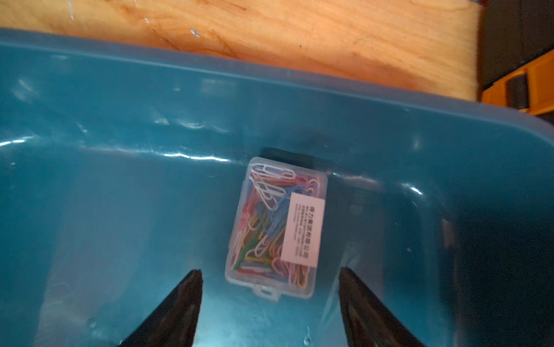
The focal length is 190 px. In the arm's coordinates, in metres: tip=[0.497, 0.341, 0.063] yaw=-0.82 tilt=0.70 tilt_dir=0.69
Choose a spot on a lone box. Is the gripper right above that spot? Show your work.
Lone box: pixel (274, 228)
Spot straight below the gripper: (269, 263)
Gap right in the picture ≈ 0.002 m
Gap up in the picture ≈ 0.023 m
Picture right, in the arm's axes = (cos(yaw), sin(yaw)) = (cos(-0.82), sin(-0.82)) = (0.682, -0.731)
Picture up, in the arm's axes = (-sin(yaw), cos(yaw)) = (0.731, 0.682)
Move = gap right * picture right + gap up * picture up = 0.002 * (0.682, -0.731) + 0.023 * (0.731, 0.682) = (0.018, 0.014) m
New position = tip + move = (0.497, 0.341) + (0.018, 0.014) = (0.515, 0.355) m
Distance to move = sqrt(0.018^2 + 0.014^2) = 0.023 m
Lined up (within 0.02 m)? 0.023 >= 0.02, so no
